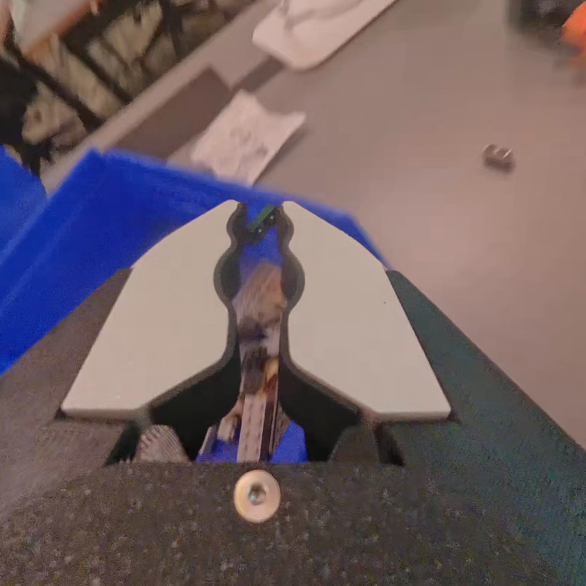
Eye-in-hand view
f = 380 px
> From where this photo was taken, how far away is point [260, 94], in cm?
41.5
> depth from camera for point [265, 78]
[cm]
42.3
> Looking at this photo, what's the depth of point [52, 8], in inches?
50.7
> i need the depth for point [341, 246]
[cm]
10.4
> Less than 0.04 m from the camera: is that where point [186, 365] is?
nope
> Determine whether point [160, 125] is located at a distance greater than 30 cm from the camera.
yep
